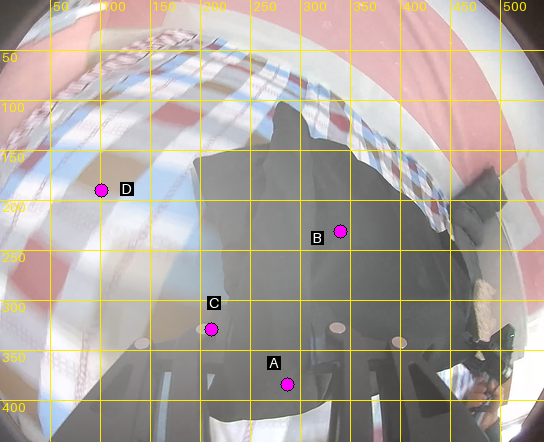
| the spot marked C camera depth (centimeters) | 7.4 |
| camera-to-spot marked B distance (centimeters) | 18.3 |
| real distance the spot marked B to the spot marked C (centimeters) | 14.5 |
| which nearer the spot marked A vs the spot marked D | spot marked A |
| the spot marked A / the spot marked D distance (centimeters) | 22.8 |
